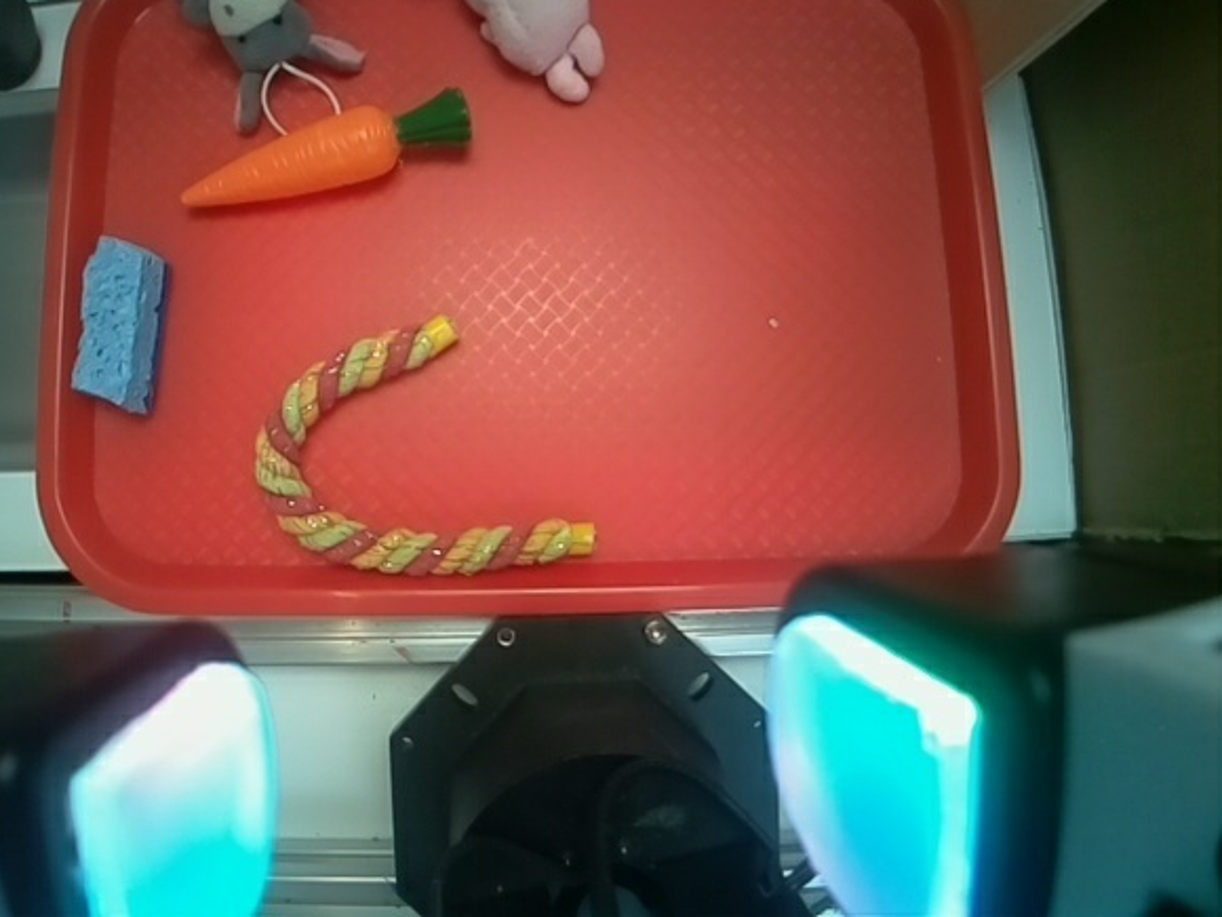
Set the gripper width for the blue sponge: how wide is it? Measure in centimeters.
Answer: 3.3
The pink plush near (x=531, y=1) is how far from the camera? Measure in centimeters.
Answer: 28.8
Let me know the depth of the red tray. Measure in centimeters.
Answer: 30.3
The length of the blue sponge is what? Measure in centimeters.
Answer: 6.7
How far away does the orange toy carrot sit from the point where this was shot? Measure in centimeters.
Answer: 28.6
